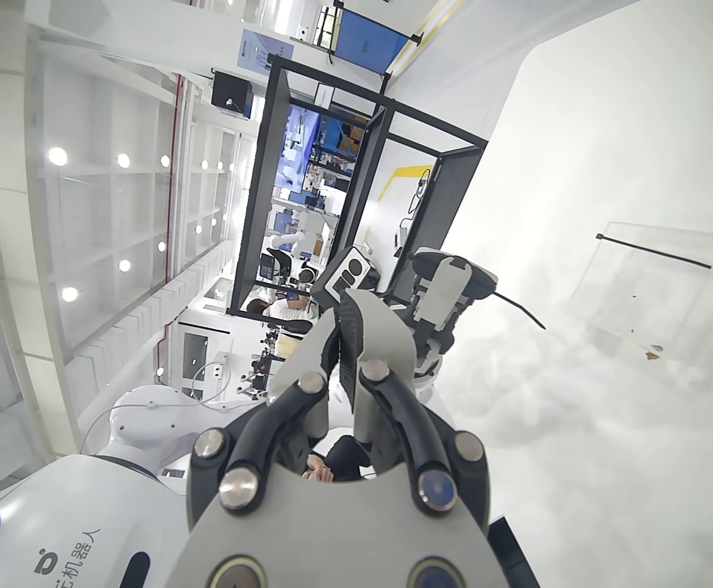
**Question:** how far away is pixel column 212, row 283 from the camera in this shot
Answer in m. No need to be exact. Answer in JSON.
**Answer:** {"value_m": 4.8}

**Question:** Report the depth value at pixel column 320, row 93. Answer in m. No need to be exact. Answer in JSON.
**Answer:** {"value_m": 2.2}

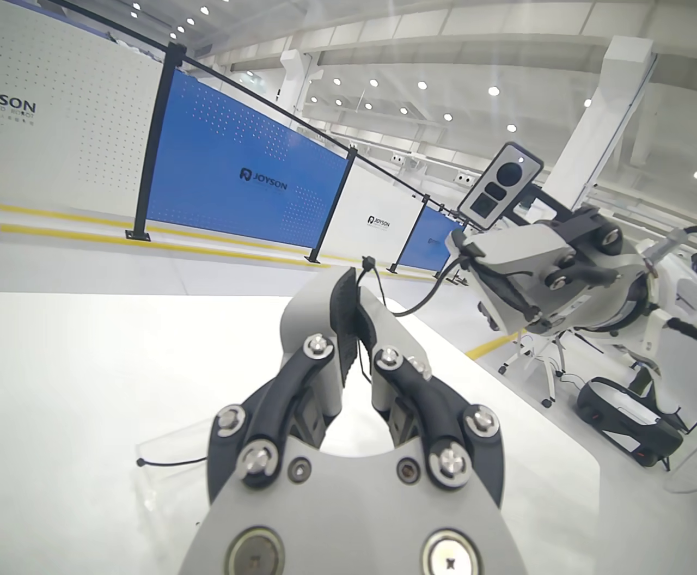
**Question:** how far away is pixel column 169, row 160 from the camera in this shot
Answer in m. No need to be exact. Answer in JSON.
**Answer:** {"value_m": 1.5}

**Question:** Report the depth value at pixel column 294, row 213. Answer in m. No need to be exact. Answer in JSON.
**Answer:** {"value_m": 2.3}

